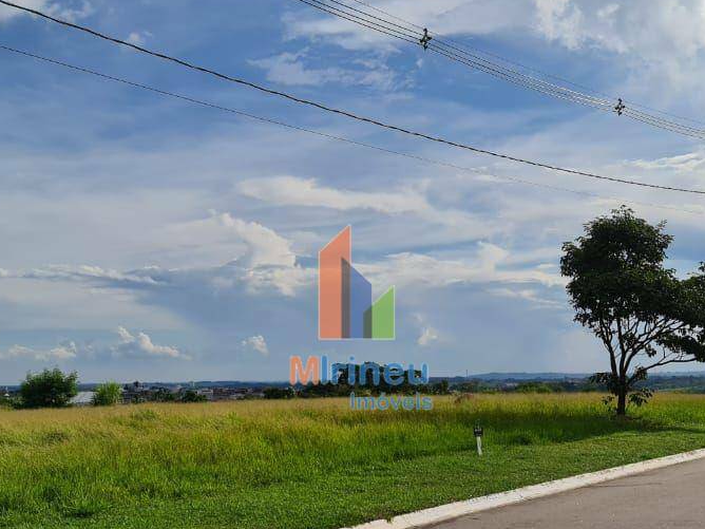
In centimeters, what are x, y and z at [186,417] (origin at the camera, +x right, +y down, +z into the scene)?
(-565, 523, 2808)

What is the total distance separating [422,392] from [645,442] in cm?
2819

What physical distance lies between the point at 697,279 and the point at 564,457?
13286 mm

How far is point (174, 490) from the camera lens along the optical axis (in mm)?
12848

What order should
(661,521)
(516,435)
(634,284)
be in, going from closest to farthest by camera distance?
(661,521) → (516,435) → (634,284)

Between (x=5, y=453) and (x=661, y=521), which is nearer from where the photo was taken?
(x=661, y=521)

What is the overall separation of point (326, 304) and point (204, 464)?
14.9 metres

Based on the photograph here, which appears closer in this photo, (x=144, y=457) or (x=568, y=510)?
(x=568, y=510)

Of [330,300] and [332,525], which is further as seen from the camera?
[330,300]

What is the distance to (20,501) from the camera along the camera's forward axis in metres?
11.8

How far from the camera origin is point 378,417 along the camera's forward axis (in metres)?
25.1

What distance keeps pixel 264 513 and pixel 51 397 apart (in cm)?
5842

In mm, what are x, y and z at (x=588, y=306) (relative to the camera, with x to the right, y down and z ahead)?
(7863, 1457, 28273)

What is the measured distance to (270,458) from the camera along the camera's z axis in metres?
16.3

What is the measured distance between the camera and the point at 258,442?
712 inches

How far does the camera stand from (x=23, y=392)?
64.8 meters

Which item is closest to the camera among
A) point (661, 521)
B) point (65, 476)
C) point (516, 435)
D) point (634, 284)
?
point (661, 521)

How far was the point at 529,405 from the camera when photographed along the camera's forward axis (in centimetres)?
3105

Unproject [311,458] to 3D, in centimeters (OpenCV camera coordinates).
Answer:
(-82, 388, 1653)

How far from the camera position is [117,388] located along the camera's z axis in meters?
67.1

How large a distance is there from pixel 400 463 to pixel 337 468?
4.75 feet

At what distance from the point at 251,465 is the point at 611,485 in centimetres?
629

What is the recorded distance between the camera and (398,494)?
40.4 ft
